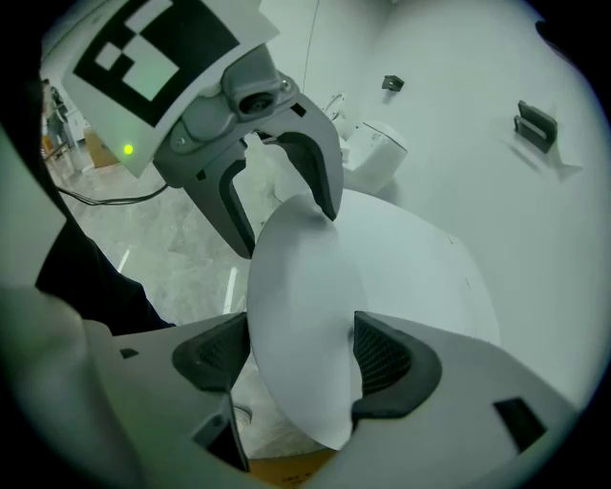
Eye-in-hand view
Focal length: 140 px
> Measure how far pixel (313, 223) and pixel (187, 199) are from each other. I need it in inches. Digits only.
35.3
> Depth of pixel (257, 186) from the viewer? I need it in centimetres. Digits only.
91.7
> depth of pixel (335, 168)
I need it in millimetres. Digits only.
113
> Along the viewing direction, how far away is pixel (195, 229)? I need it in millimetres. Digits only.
605
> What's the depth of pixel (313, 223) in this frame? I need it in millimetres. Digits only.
145
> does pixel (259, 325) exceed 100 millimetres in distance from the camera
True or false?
False
